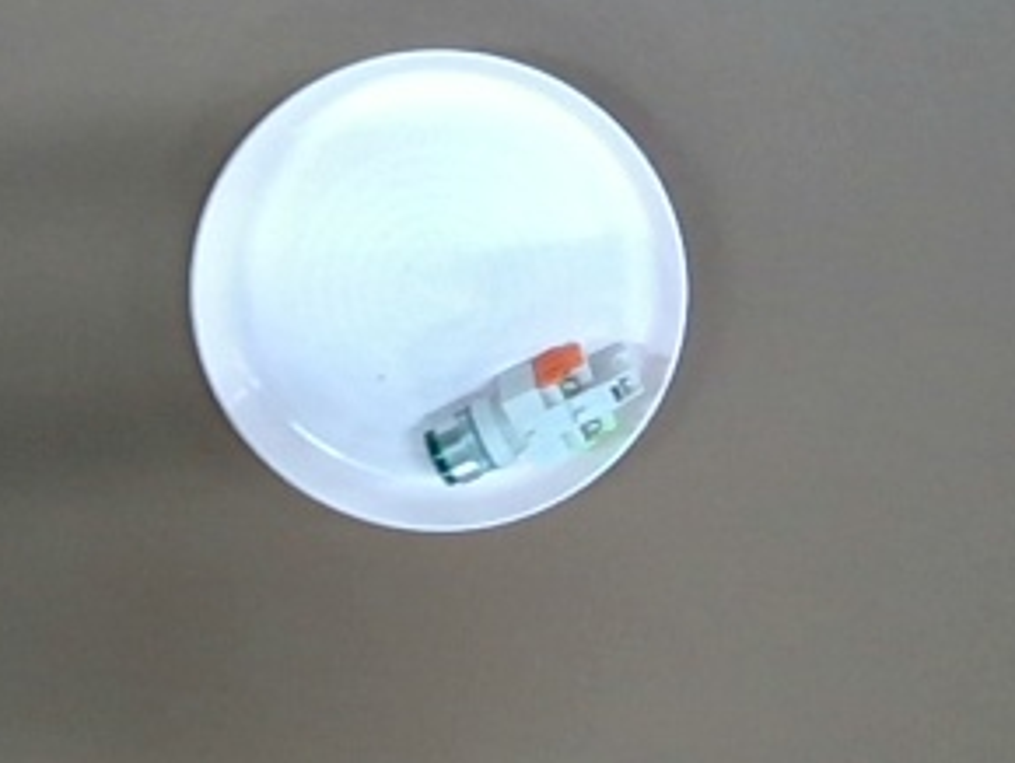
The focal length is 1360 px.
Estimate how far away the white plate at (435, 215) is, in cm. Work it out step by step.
Physical span: about 18.5 cm
Opposite edges: (194, 290), (684, 290)
Span in the image = 684 - 194 = 490 px
Depth = focal length * physical span / span in the image = 1360 * 18.5 / 490 = 51.3 cm
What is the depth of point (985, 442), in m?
0.53
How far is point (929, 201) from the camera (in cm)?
51.0
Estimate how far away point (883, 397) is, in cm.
53.1
